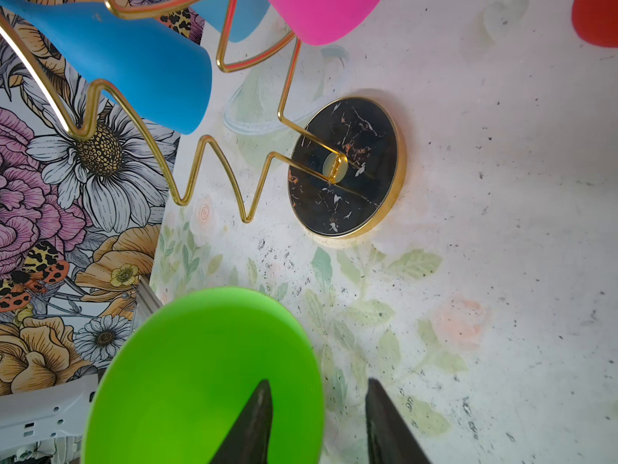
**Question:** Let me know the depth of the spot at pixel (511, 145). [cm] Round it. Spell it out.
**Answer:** twenty-two centimetres

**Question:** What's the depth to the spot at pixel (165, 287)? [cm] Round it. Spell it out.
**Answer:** sixty-one centimetres

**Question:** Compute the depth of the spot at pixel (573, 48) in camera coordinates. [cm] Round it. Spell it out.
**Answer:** twenty centimetres

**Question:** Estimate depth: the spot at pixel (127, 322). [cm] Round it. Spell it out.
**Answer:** seventy-two centimetres

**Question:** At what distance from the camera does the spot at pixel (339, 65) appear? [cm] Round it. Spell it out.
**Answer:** thirty-five centimetres

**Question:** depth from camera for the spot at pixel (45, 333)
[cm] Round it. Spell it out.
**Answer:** sixty centimetres

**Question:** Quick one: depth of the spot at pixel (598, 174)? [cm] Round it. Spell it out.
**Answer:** eighteen centimetres

